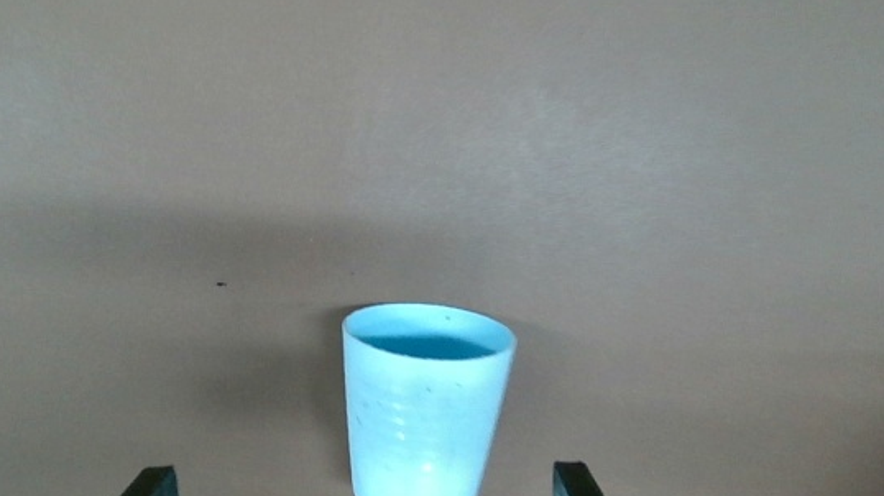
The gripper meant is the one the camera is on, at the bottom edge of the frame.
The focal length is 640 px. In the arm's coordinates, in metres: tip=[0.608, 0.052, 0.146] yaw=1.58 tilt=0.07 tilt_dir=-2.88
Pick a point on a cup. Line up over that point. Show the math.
Cup: pixel (428, 367)
Going straight down, the gripper lands at: (382, 390)
Offset right in the image: about 0.018 m
Offset up in the image: about 0.010 m
Image right, in the arm's axes = (cos(yaw), sin(yaw)) = (cos(1.58), sin(1.58)) = (-0.009, 1.000)
Image up, in the arm's axes = (-sin(yaw), cos(yaw)) = (-1.000, -0.009)
Move = offset right * image right + offset up * image up = 0.018 * (-0.009, 1.000) + 0.010 * (-1.000, -0.009) = (-0.010, 0.018) m
New position = tip + move = (0.608, 0.052) + (-0.010, 0.018) = (0.598, 0.070) m
Distance to move = sqrt((-0.010)^2 + 0.018^2) = 0.021 m
Lined up before the move (within 0.02 m)? 0.021 >= 0.02, so no
